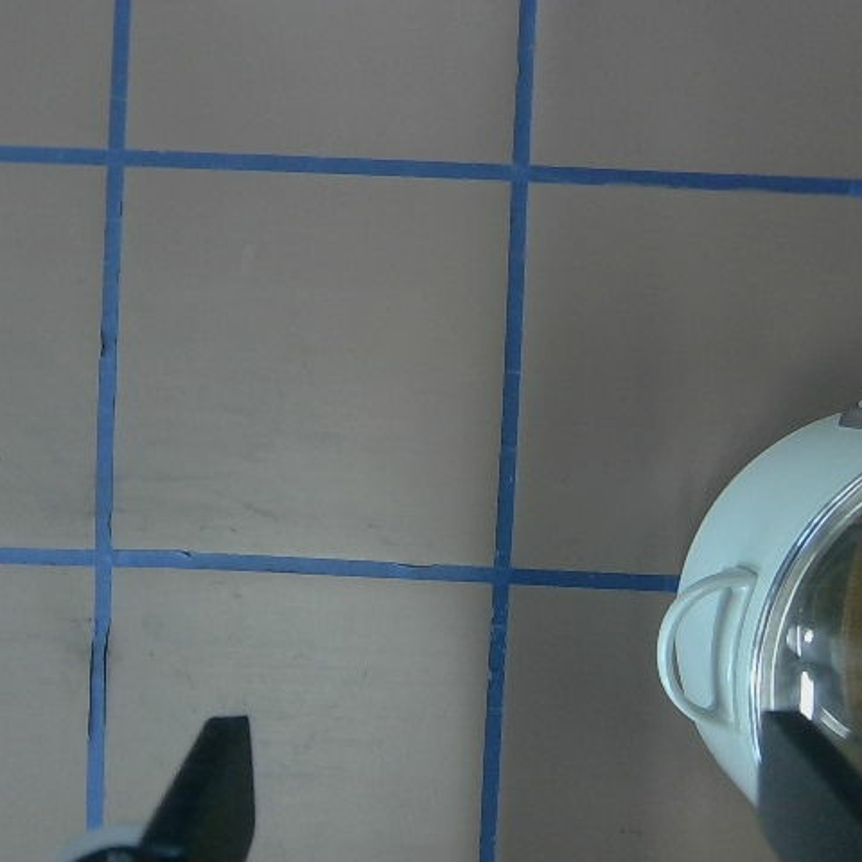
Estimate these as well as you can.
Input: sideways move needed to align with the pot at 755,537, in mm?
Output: right 141 mm
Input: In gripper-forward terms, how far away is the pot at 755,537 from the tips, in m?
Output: ~0.235 m
